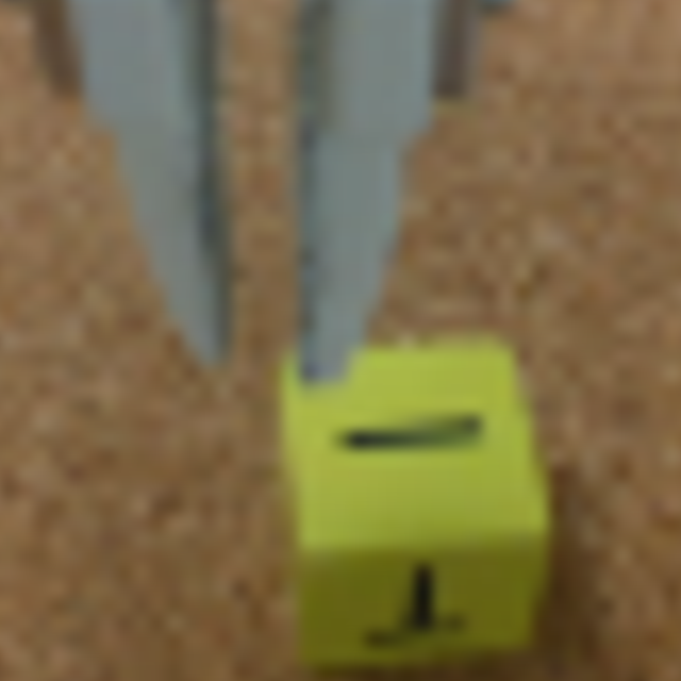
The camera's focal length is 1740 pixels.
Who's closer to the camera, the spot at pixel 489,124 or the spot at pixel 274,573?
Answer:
the spot at pixel 274,573
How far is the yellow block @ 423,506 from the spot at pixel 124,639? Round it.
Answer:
5 centimetres
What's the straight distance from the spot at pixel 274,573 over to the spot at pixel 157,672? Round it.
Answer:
2 centimetres
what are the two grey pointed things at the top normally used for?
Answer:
gripping and picking things up
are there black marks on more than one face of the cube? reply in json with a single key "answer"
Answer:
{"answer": "yes"}
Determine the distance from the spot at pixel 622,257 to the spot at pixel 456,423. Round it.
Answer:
7 centimetres
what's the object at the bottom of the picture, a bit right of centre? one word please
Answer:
block
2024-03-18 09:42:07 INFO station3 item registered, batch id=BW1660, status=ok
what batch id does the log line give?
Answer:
it's BW1660
